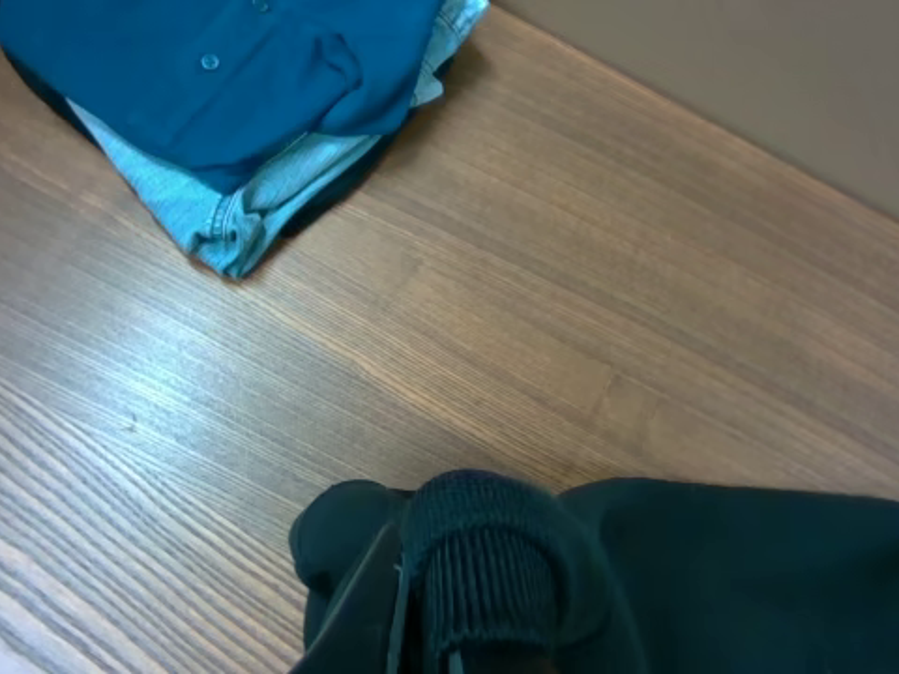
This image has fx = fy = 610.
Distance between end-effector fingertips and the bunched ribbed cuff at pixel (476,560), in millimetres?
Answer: About 20 millimetres.
